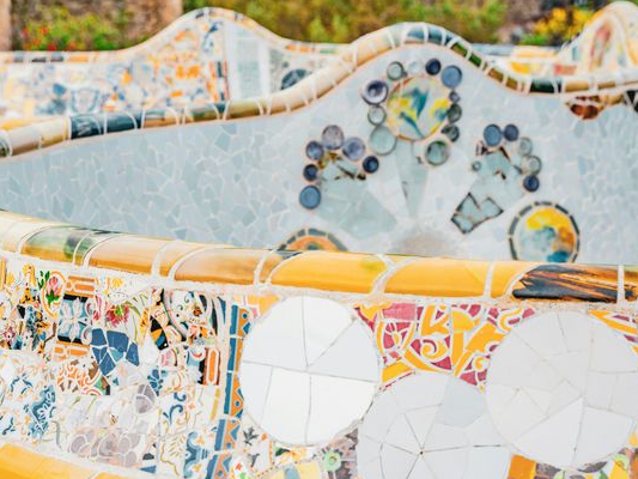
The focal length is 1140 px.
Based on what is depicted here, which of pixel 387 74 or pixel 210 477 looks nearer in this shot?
pixel 210 477

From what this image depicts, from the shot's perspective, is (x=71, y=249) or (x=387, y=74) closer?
(x=71, y=249)

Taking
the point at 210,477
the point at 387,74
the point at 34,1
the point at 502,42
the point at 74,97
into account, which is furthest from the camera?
the point at 502,42

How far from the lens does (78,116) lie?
3401mm

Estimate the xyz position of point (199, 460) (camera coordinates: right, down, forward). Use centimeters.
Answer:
(-18, 32, 167)

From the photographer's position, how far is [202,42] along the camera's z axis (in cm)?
618

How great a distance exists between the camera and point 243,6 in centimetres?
1453

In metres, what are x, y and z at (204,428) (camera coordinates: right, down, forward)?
(-0.17, 0.28, 1.68)

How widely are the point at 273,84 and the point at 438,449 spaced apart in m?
4.89

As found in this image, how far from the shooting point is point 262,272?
1.65m

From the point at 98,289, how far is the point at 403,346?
18.9 inches

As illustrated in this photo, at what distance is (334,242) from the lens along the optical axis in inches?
169

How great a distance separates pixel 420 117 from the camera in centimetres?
436

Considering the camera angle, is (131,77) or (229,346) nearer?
(229,346)

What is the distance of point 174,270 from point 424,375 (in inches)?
15.6

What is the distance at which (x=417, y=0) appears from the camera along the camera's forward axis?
54.7 ft

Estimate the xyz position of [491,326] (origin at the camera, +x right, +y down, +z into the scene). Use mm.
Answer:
(238, 120, 1598)

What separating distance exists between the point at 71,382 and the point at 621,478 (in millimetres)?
828

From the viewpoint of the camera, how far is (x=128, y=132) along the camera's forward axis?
3.59 meters

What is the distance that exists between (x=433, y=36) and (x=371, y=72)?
0.28 metres

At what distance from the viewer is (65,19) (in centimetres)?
1419

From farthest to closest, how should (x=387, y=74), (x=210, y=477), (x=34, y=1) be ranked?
(x=34, y=1)
(x=387, y=74)
(x=210, y=477)

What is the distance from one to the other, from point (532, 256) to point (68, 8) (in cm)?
1178
